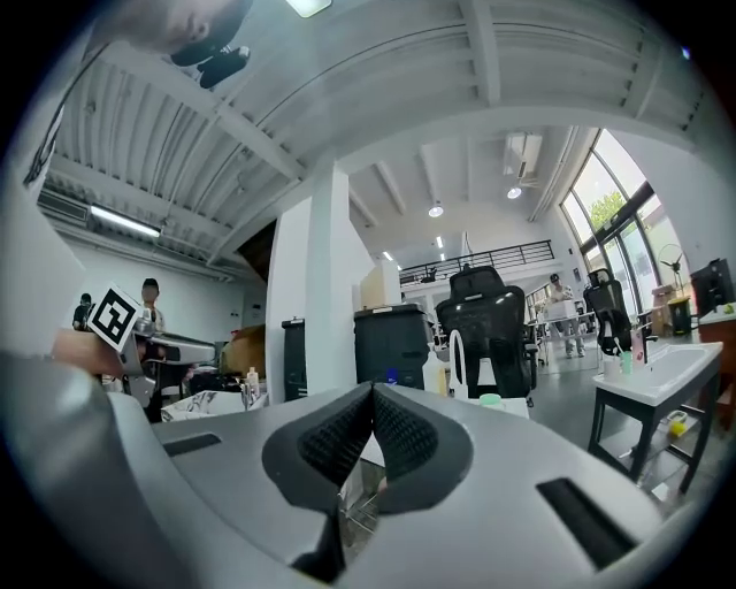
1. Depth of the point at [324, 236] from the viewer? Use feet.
3.7 ft
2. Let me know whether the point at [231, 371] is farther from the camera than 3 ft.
yep
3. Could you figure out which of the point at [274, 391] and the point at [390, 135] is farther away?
the point at [274, 391]
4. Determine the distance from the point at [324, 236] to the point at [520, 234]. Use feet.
23.9 ft
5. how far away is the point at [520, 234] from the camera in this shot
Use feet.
16.6 ft
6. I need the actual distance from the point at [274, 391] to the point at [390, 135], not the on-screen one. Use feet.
8.4 ft
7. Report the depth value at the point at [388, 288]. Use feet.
7.7 ft
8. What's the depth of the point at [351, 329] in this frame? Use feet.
3.8 ft
